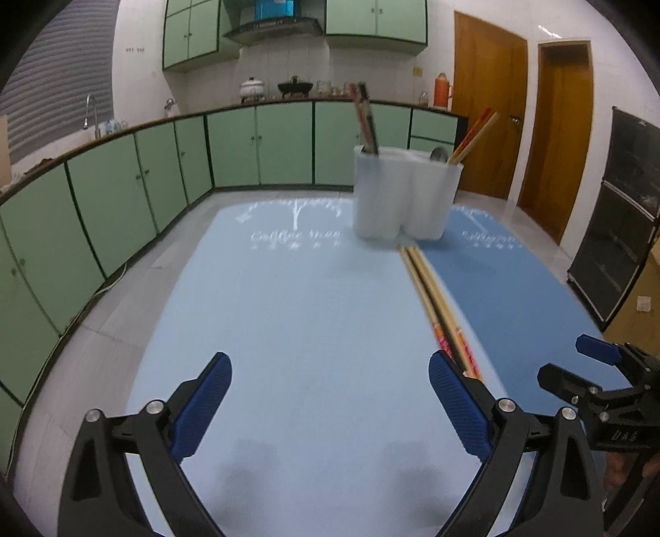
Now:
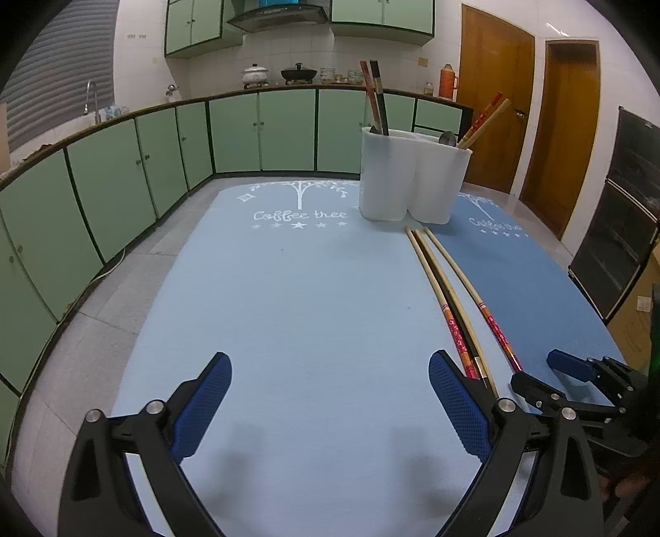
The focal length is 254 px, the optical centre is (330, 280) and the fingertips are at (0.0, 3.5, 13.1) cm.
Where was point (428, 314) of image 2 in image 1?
[420, 330]
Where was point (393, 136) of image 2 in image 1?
[383, 156]
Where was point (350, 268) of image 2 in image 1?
[344, 288]
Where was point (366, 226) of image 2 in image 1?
[361, 245]
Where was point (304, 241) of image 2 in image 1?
[300, 259]
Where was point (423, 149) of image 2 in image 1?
[414, 167]
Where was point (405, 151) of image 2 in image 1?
[395, 170]
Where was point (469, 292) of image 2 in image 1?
[460, 308]
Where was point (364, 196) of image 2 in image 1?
[357, 214]
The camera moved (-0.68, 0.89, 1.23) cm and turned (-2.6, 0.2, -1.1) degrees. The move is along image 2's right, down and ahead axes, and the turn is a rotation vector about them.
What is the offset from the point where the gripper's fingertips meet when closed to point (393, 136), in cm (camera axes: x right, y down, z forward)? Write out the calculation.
Same point in image 1: (383, 156)
Lens distortion: too large to triangulate
Depth by eye ≈ 25.8 cm
Right of the camera ≈ 7.5 cm
Down from the camera ≈ -17.0 cm
From the fingertips = (right, down, depth) − fingertips = (7.5, -17.0, 25.8) − (0.0, 3.5, 13.1) = (7.5, -20.5, 12.7) cm
Between the fingers? no
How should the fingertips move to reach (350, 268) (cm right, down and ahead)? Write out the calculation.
Same point in image 1: (344, 288)
Lens distortion: small
With the camera's turn undone = (344, 288) rotated by (2.6, -0.2, 1.1) degrees = (343, 277)
Shift in y = 277 − 268 = 9 px, too small to triangulate
Depth by eye ≈ 26.1 cm
Right of the camera = (x − centre x) × depth / focal length = (350 − 330) × 26.1 / 254 = 2.1 cm
Down from the camera = (y − centre y) × depth / focal length = (268 − 280) × 26.1 / 254 = -1.2 cm
From the fingertips = (right, down, depth) − fingertips = (2.1, -1.2, 26.1) − (0.0, 3.5, 13.1) = (2.1, -4.7, 13.0) cm
Between the fingers? no
